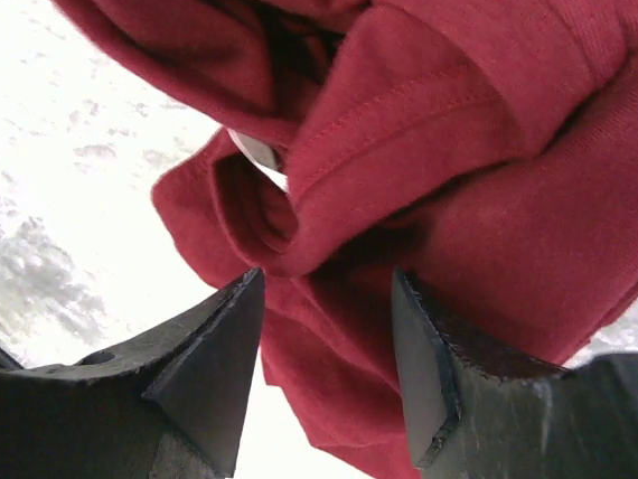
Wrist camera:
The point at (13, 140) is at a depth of 271 millimeters.
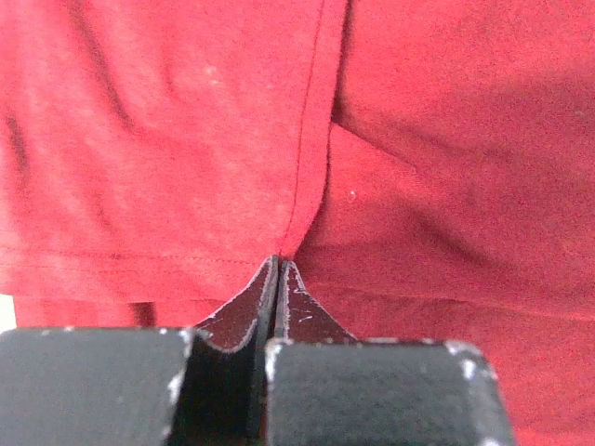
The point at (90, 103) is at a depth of 136 millimeters.
